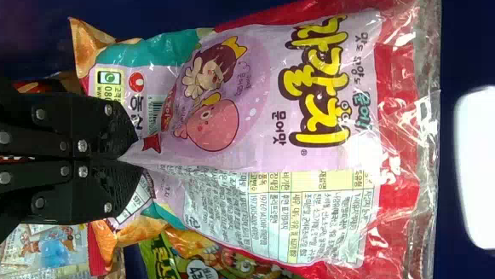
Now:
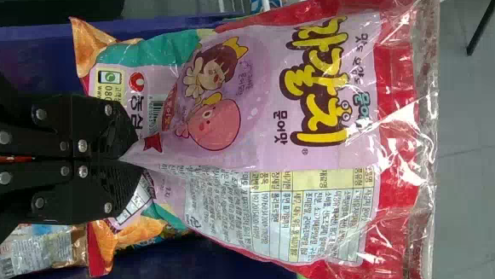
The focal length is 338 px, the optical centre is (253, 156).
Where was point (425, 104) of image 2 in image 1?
moved
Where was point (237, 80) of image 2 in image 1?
moved
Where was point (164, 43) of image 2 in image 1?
moved
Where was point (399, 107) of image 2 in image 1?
moved
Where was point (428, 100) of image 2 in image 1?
moved
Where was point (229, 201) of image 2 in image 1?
moved
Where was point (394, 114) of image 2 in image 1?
moved
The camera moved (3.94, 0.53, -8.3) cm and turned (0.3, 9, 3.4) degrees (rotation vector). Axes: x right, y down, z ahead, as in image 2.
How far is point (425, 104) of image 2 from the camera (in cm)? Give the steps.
In image 1: it moved, so can't triangulate
Depth ≈ 14.6 cm
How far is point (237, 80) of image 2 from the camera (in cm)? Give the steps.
In image 1: it moved, so can't triangulate
Depth ≈ 15.1 cm
